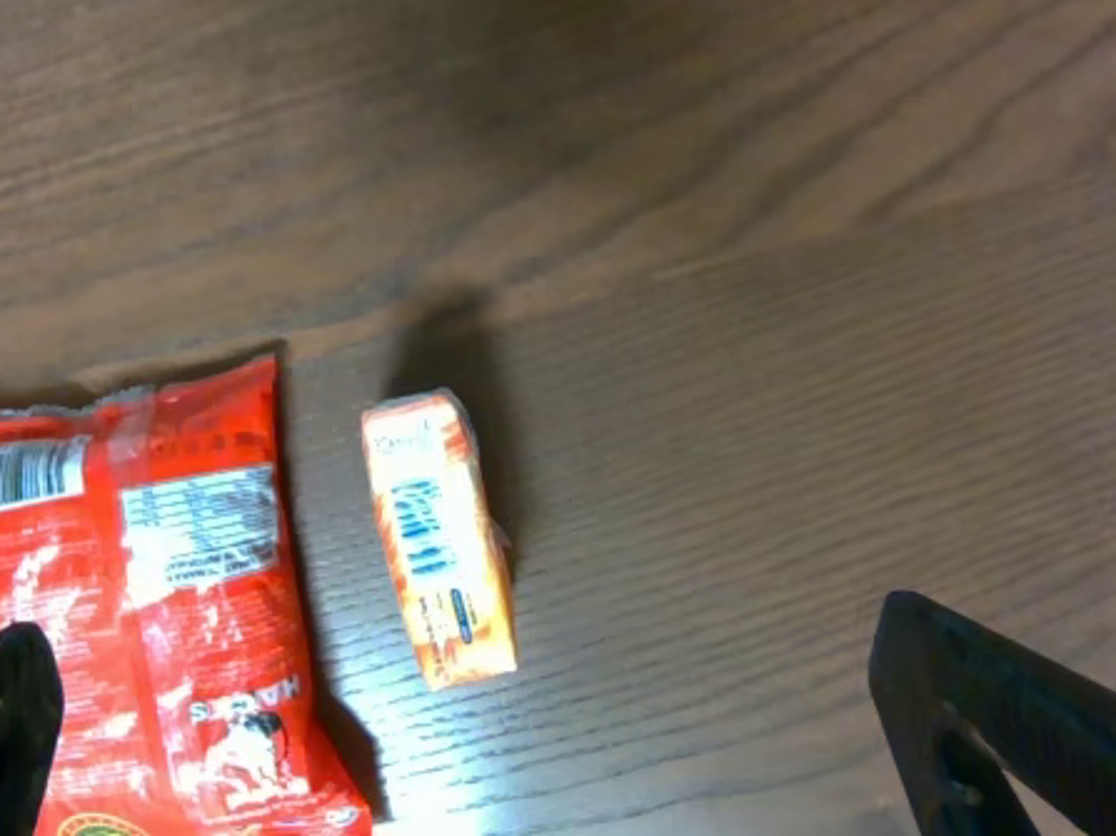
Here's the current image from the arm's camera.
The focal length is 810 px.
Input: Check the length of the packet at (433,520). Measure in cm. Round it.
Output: 8
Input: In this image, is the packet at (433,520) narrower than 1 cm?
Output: no
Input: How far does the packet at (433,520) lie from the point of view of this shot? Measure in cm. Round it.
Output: 21
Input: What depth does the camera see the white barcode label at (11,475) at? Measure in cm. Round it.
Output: 24
